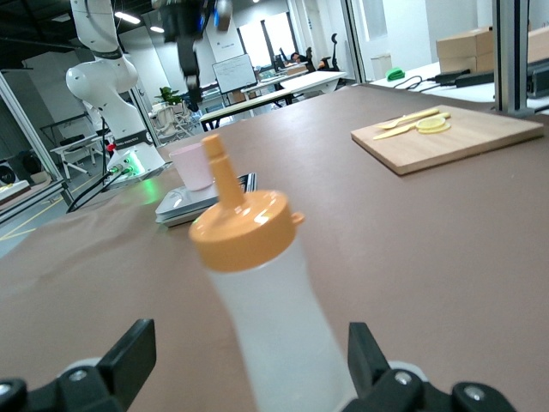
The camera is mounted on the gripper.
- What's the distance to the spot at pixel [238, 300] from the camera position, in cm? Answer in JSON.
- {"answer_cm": 16.2}
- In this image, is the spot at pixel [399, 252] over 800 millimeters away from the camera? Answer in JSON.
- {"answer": false}
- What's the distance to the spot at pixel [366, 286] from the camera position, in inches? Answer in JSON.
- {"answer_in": 12.8}
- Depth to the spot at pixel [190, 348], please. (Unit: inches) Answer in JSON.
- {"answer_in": 12.6}
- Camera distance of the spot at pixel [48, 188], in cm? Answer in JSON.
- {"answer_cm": 179.7}
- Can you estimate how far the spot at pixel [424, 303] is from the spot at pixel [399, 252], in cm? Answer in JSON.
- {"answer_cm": 8.2}
